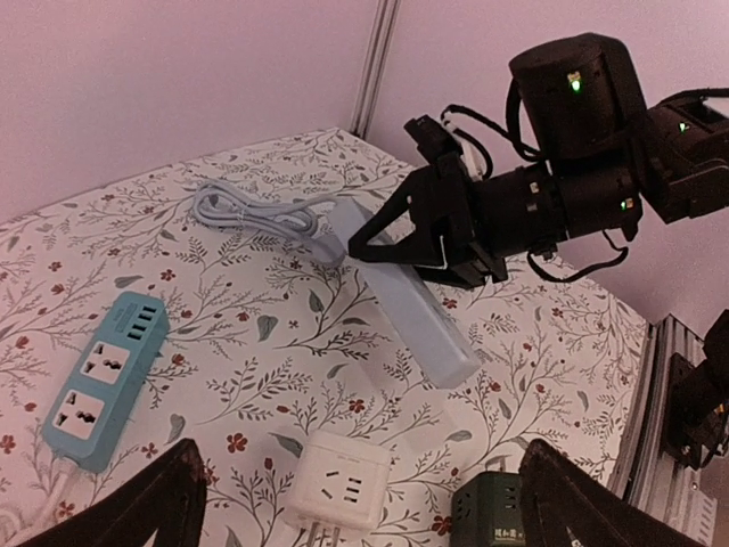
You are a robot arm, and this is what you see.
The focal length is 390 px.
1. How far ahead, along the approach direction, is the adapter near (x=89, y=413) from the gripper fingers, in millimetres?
Roughly 93 millimetres
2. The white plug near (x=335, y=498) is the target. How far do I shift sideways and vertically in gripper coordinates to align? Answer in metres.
0.016 metres to the left / 0.120 metres down
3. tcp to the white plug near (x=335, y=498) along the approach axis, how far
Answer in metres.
Roughly 0.063 metres
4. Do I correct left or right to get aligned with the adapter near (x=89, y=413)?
Left
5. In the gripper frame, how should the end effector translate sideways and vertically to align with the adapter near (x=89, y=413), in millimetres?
196 millimetres to the left / 101 millimetres down
